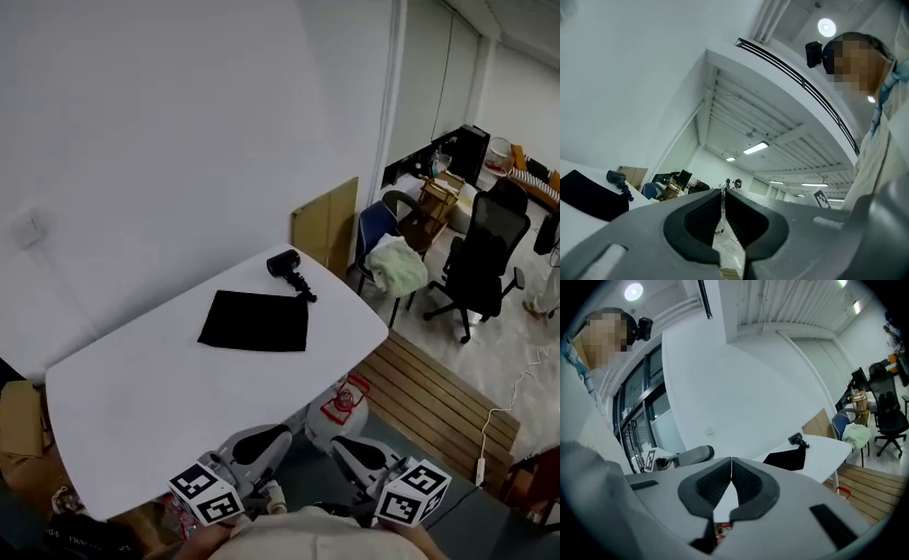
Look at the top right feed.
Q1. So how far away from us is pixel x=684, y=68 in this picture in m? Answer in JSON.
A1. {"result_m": 0.88}

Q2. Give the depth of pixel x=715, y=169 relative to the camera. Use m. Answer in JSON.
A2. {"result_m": 5.00}

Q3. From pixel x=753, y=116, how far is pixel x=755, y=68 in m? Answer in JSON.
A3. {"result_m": 1.11}

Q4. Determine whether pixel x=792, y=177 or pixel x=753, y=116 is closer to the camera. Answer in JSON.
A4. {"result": "pixel x=753, y=116"}

